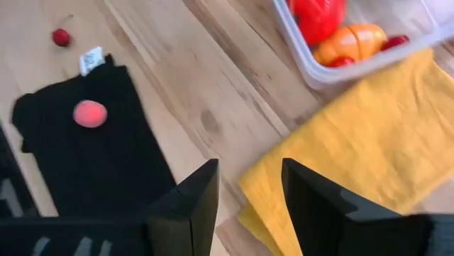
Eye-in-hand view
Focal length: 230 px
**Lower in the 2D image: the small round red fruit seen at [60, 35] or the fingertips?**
The fingertips

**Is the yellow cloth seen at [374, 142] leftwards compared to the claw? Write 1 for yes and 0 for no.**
0

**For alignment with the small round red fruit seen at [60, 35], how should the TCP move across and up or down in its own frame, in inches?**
Left: 9.9 inches / up: 2.6 inches

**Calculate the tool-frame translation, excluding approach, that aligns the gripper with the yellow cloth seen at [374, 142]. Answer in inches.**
Right: 5.1 inches / down: 1.4 inches

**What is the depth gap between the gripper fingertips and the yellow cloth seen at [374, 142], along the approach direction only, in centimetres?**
11.2 centimetres

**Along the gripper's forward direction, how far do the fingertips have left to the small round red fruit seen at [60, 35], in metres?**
0.248 metres

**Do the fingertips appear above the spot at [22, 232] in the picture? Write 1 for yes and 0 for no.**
1

